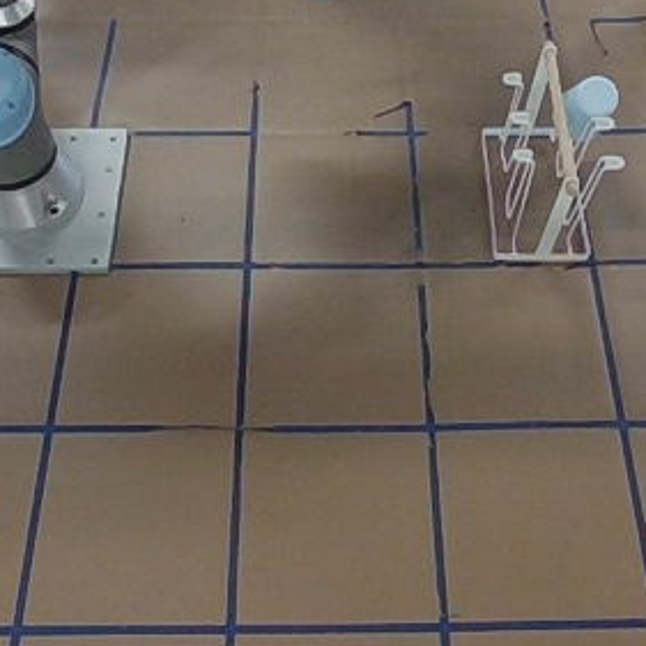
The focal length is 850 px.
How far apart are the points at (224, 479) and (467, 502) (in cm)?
29.4
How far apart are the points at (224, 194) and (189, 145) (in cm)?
10.8
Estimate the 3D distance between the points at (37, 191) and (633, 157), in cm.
85.9
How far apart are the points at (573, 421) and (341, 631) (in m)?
0.382
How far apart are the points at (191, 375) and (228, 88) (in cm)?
50.2
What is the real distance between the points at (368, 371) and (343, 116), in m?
0.435
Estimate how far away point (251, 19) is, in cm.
142.2
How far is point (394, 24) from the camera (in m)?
1.412
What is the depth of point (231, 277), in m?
1.173
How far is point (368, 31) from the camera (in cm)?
140.5
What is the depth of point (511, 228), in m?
1.191
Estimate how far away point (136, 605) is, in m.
0.957
